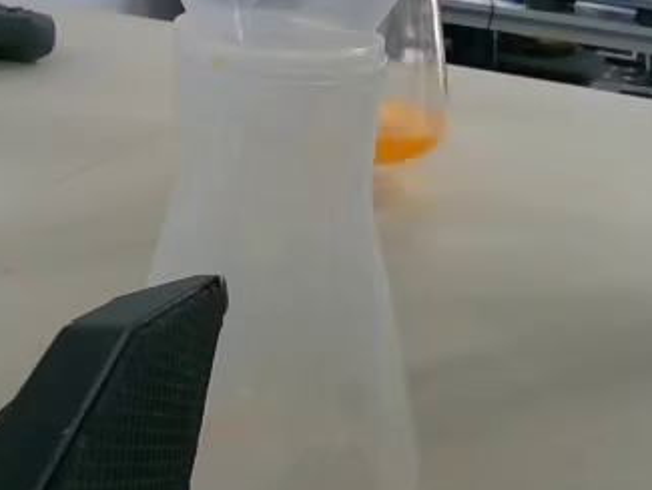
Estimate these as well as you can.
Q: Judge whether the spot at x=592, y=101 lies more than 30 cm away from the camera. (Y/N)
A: Y
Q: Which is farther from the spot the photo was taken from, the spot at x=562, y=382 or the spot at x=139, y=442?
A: The spot at x=562, y=382, I'd say.
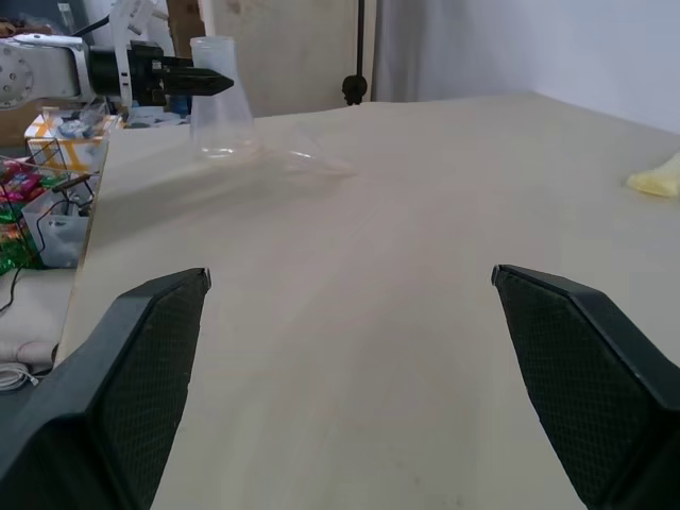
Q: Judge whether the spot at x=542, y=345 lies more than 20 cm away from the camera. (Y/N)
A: N
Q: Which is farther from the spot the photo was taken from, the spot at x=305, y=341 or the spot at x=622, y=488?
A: The spot at x=305, y=341, I'd say.
